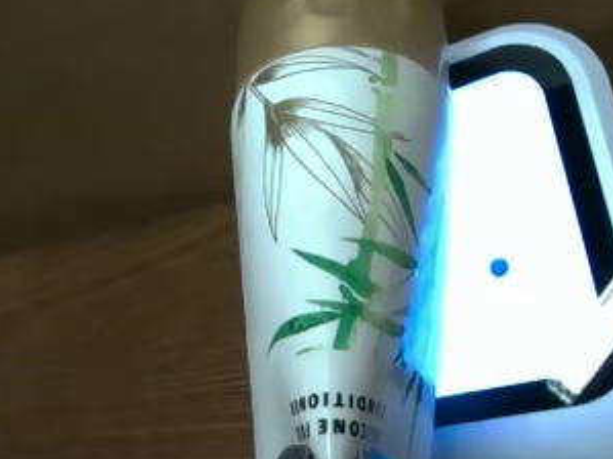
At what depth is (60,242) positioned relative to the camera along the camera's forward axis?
0.416 m

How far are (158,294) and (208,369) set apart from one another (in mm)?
62

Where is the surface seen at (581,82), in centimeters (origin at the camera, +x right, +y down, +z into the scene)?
(6.4, -3.4, 15.2)

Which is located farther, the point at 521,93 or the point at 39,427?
the point at 39,427

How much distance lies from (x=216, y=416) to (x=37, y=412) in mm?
121

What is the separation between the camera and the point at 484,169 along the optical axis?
157 mm

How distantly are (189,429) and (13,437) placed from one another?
120mm

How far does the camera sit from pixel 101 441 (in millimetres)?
302

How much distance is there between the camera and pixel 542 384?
0.137 meters

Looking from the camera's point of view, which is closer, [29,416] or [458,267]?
[458,267]

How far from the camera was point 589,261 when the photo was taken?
140 millimetres

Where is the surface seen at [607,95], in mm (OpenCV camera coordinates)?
(70, -31, 151)

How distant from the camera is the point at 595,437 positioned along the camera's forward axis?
130 mm

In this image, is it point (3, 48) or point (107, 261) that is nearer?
point (3, 48)

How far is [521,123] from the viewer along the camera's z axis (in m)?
0.156

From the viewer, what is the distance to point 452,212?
6.21 inches

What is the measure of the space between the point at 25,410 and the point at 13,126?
0.145 metres
